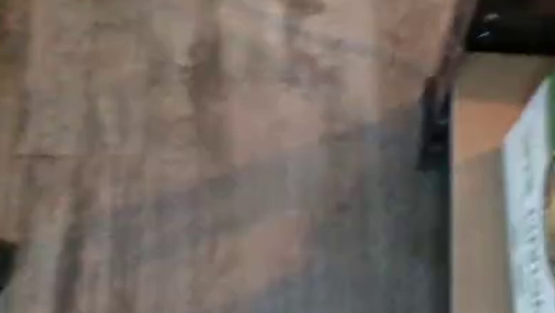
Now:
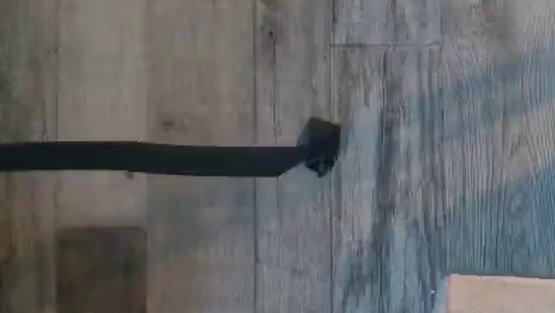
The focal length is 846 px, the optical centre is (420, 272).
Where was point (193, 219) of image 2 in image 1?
out of view
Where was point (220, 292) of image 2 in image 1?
out of view
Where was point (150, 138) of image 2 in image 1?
out of view
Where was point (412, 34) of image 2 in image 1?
[110, 145]
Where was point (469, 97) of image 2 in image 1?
[172, 215]
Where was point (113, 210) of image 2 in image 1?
out of view
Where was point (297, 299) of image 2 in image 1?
out of view
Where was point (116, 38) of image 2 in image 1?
out of view
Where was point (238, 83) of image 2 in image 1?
out of view
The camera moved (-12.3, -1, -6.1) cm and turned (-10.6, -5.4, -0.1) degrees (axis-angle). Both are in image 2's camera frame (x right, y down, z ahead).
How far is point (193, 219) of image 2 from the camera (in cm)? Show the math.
Same point in image 1: out of view, so can't triangulate
Depth: about 52.5 cm
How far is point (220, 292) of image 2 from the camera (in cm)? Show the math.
Same point in image 1: out of view, so can't triangulate
Depth: about 52.1 cm
